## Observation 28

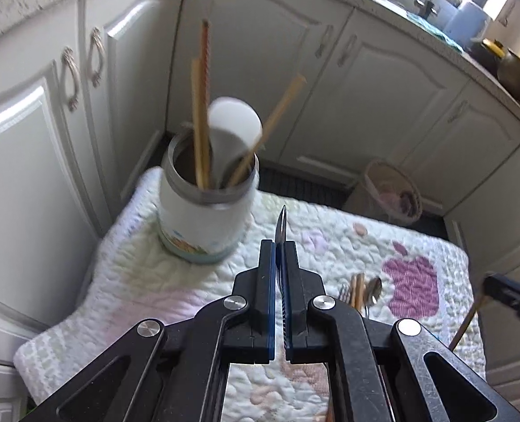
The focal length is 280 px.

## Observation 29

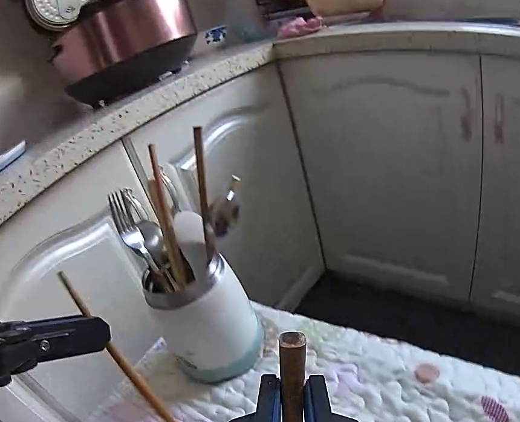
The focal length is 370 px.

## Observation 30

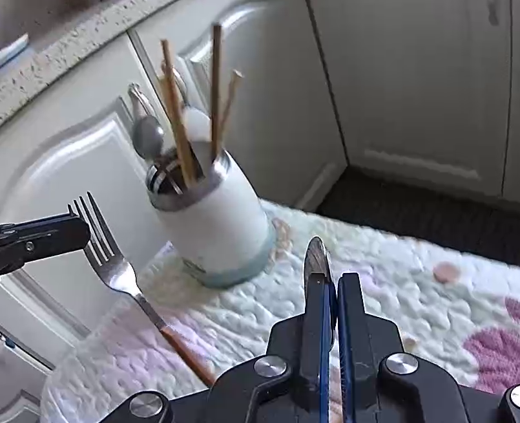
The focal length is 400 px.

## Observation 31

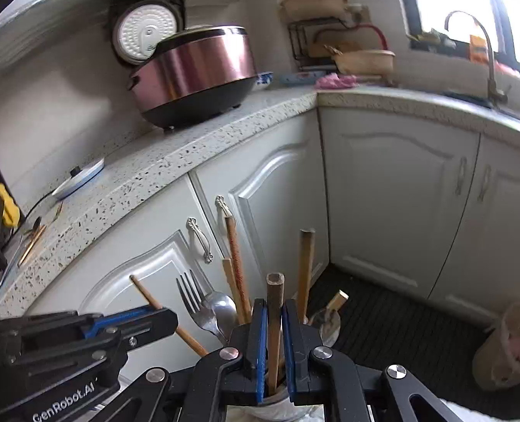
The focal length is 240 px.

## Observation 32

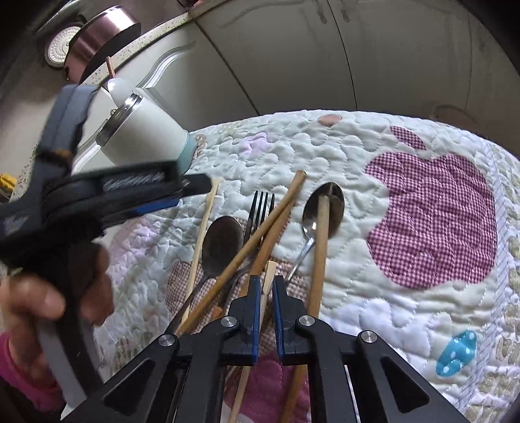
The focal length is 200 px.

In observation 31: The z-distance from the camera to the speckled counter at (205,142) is 14.8 inches.
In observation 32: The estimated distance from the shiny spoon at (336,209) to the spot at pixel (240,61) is 31.2 inches.
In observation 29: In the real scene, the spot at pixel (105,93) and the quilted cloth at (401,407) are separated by 29.1 inches, point to point.
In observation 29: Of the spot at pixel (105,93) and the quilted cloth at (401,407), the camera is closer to the quilted cloth at (401,407).
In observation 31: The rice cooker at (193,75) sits 16.0 inches from the camera.
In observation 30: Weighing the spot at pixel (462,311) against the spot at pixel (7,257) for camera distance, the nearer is the spot at pixel (7,257).
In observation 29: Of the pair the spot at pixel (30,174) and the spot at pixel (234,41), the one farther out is the spot at pixel (234,41).
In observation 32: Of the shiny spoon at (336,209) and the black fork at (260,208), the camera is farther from the black fork.
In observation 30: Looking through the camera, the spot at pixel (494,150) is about 31.4 inches away.
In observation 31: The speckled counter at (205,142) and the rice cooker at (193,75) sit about 6.6 inches from each other.
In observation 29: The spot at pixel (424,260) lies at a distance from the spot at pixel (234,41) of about 33.9 inches.
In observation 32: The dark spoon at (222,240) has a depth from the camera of 6.3 inches.
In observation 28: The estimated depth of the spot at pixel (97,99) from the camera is 16.2 inches.
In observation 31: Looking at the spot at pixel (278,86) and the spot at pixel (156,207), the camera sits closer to the spot at pixel (156,207).
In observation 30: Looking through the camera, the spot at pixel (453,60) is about 27.9 inches away.
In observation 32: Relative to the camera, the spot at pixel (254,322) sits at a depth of 3.3 inches.
